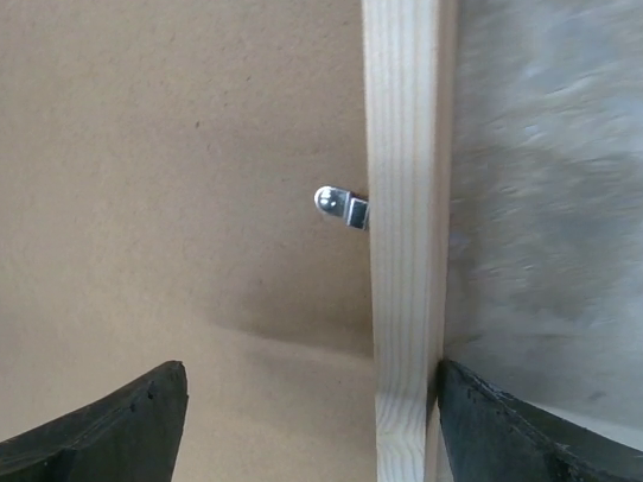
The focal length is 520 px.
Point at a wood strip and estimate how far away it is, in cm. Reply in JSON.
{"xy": [409, 18], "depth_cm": 10.6}
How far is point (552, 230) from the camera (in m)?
0.122
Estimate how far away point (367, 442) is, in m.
0.174
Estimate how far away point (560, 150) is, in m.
0.113
